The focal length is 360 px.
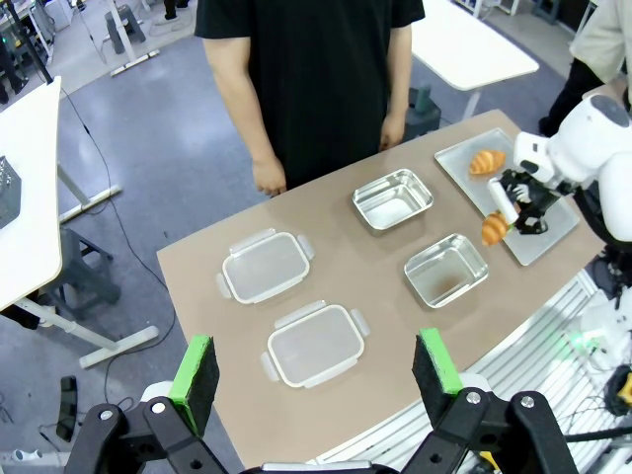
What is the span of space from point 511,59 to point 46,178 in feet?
6.292

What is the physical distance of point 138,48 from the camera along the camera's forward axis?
288.6 centimetres

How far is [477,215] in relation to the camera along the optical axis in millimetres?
892

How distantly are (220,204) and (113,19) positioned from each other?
2.541m

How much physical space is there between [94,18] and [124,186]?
354.0 centimetres

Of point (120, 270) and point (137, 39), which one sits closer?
point (120, 270)

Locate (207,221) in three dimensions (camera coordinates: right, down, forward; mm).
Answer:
(-590, -113, 1899)

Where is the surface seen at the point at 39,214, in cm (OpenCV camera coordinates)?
(-89.8, -8.9, 92.0)

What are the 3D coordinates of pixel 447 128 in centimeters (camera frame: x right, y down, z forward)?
(41.8, -35.9, 104.6)

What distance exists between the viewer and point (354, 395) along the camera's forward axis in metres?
0.693

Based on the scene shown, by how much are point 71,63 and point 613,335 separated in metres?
4.695

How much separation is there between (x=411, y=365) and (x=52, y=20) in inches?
230.21

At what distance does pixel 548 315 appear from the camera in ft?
2.928

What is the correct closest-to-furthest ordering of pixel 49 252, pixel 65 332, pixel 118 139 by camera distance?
pixel 49 252 < pixel 65 332 < pixel 118 139

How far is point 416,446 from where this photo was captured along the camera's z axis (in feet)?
2.474

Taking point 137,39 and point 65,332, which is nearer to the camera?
point 65,332

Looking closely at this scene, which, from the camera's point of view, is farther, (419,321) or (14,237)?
(14,237)

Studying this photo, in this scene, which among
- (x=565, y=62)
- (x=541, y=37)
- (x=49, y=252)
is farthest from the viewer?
(x=541, y=37)

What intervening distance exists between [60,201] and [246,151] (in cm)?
135.3

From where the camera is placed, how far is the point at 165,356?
1.556 m

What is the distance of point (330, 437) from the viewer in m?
0.652

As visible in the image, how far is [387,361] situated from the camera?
0.725m

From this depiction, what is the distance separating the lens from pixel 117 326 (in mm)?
1626
